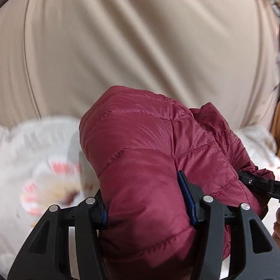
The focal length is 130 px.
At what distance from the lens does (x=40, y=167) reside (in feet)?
0.976

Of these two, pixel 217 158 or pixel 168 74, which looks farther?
pixel 168 74

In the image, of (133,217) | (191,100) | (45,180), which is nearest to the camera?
(133,217)

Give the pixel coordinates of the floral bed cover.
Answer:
(19, 162)

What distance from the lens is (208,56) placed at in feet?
1.217

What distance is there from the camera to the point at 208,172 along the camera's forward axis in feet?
0.355

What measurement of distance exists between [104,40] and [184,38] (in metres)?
0.252

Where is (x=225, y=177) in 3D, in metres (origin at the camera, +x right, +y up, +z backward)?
(0.083, -0.036, -0.107)

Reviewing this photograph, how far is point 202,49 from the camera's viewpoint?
0.353m

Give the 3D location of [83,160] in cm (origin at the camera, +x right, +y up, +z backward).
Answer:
(-16.6, -5.8, -36.3)

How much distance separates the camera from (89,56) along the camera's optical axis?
1.058 feet

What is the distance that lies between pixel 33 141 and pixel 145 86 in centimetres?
40.5

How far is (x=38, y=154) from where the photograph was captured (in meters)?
0.315

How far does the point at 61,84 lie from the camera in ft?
1.135

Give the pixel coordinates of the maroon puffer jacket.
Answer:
(149, 150)

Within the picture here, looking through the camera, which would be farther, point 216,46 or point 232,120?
point 232,120

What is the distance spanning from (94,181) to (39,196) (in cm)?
16.0

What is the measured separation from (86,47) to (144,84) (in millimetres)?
220

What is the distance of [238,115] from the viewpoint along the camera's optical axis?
591mm
